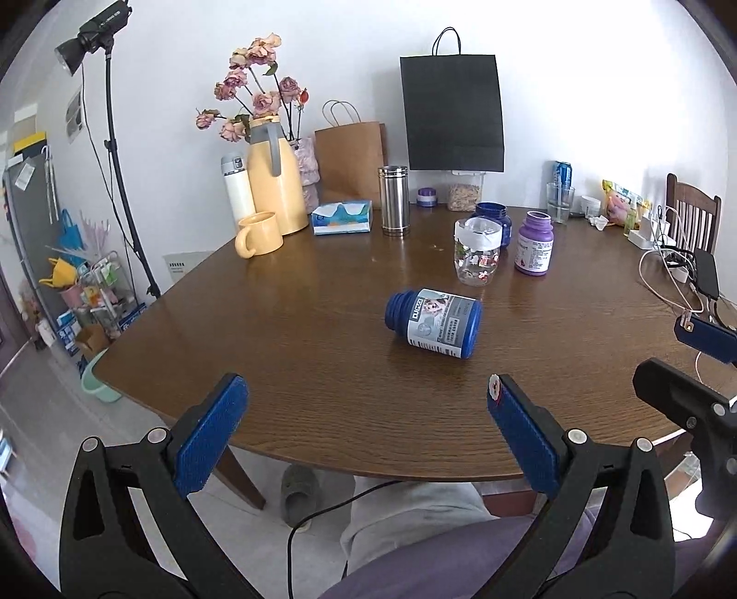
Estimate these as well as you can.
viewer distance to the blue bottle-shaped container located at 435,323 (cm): 27.3
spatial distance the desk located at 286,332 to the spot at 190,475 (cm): 30.9
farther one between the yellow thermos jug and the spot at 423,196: spot at 423,196
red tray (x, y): not in the image
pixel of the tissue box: 342,218
